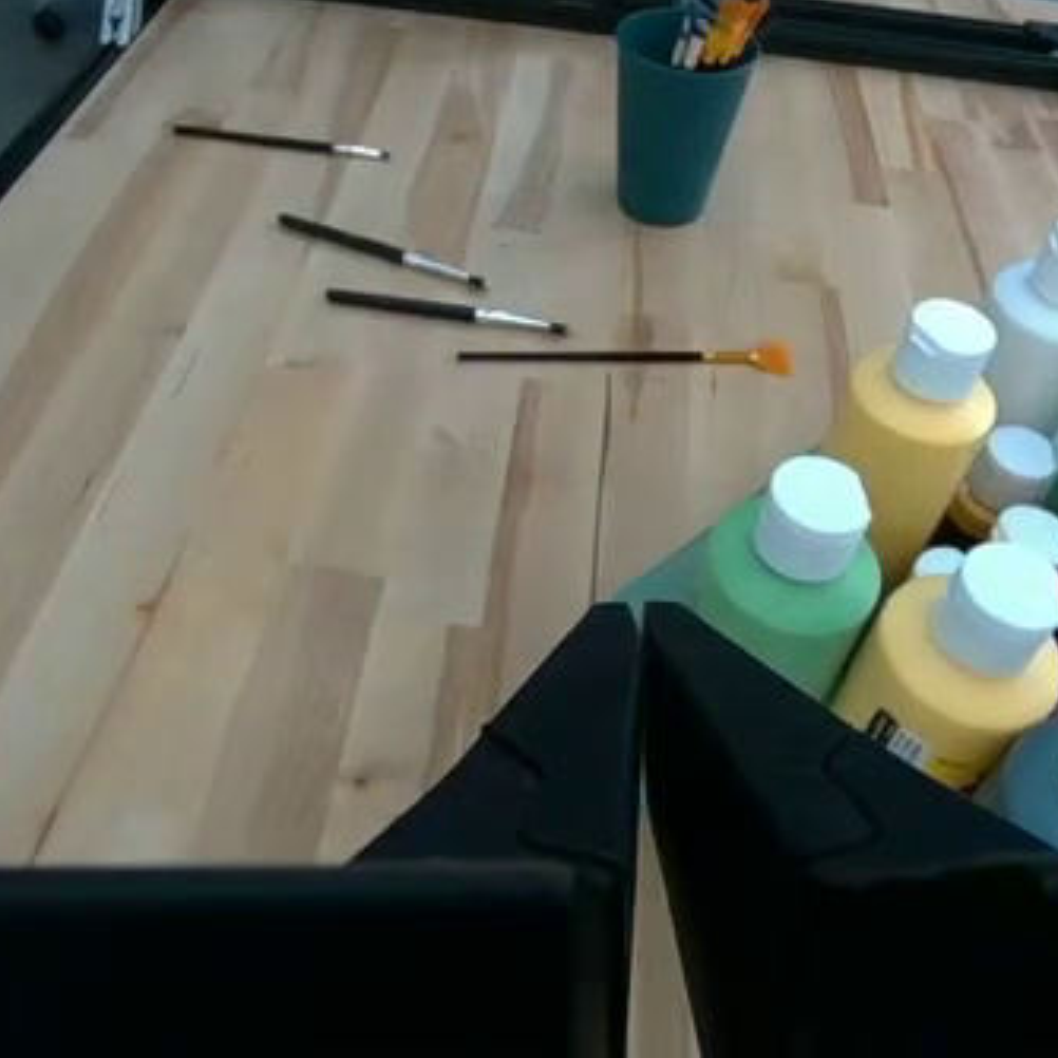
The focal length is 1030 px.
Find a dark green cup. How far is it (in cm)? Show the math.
Location: (676, 106)
Endpoints: (619, 117), (736, 117)
Apparent span = 736 − 619 = 117 px
Real span ≈ 6.6 cm
Depth = focal length × real span / apparent span = 1030 × 6.6 / 117 = 58.1 cm
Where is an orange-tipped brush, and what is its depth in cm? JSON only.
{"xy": [768, 356], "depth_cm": 55.8}
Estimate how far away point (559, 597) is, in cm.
43.9
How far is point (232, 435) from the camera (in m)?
0.485
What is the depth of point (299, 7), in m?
0.788
